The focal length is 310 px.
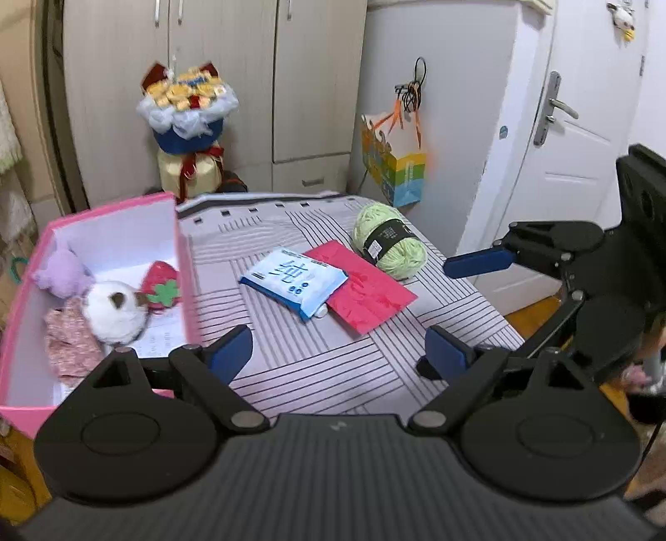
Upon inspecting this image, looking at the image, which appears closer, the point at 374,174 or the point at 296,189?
the point at 374,174

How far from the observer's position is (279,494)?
3.8cm

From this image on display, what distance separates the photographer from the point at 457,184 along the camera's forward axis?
2.602 feet

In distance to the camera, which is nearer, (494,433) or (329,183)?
(494,433)

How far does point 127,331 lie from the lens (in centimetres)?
28.4

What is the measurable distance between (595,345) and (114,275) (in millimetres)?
531

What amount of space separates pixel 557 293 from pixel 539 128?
44.71 inches

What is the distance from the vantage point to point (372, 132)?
2.831ft

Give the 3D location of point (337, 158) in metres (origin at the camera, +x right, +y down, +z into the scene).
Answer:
(0.003, -0.411, 1.258)

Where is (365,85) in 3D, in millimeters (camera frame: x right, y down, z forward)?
(116, -677, 1100)

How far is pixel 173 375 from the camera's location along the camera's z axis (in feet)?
0.25

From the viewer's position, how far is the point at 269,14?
76.3cm

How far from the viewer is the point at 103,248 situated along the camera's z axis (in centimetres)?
35.7

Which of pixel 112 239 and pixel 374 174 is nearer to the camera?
pixel 112 239

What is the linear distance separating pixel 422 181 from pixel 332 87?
509mm

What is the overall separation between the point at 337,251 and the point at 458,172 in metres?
0.52

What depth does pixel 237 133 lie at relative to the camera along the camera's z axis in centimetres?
98.1

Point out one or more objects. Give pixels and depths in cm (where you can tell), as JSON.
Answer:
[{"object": "yarn", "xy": [389, 239], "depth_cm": 42.5}, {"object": "pink box", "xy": [183, 258]}]
